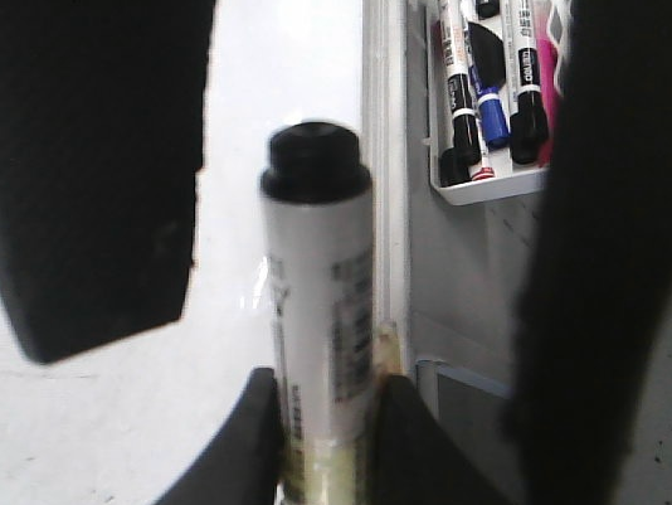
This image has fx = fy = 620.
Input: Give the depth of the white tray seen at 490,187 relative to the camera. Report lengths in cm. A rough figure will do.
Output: approximately 40 cm
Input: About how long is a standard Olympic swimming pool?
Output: 50 metres
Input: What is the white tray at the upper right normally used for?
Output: It is used to hold small items such as markers and keep them together.
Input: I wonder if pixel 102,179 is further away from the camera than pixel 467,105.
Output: no
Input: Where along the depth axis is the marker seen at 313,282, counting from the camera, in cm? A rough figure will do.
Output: approximately 9 cm
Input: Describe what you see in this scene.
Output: Dark gripper parts surround a white cylinder with a black end and printed text, which looks like a marker. Behind it are a shiny white surface and a grey area. A white tray at the upper right holds several markers.
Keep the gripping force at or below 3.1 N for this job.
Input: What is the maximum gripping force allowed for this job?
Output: The maximum gripping force allowed is 3.1 N.
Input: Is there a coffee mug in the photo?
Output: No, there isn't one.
